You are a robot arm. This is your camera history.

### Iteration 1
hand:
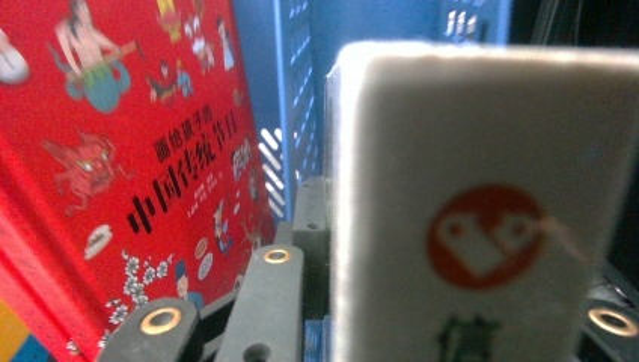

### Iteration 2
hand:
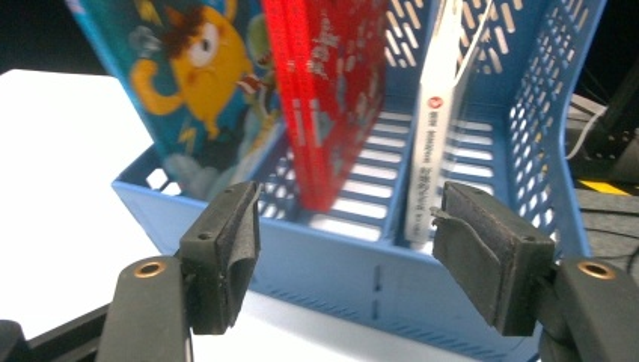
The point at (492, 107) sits 34.1 cm from the camera.
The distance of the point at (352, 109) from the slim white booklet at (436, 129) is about 11.5 cm.
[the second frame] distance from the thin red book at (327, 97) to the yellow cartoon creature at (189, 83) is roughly 9.6 cm
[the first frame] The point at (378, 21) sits 21.6 cm from the camera.
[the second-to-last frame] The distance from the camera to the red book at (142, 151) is 13.2 cm.
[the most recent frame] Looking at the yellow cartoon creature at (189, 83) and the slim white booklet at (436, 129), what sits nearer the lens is the slim white booklet.
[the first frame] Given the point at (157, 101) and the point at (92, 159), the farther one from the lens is the point at (157, 101).
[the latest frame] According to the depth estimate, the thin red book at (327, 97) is 21.6 cm from the camera.
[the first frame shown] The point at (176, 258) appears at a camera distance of 15.5 cm.
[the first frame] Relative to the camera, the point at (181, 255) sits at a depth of 15.8 cm.
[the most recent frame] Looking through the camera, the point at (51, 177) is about 35.0 cm away.
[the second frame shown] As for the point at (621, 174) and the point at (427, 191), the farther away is the point at (621, 174).
